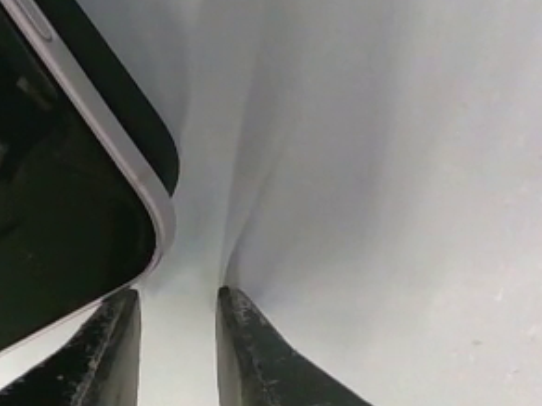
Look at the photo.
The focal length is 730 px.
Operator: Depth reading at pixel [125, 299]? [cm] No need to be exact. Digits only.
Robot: 13
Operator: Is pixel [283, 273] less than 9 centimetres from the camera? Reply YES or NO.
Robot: NO
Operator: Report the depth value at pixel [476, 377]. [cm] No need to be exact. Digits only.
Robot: 15
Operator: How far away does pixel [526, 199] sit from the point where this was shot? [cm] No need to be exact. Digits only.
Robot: 13
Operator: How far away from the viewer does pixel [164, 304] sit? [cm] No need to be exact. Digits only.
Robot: 15
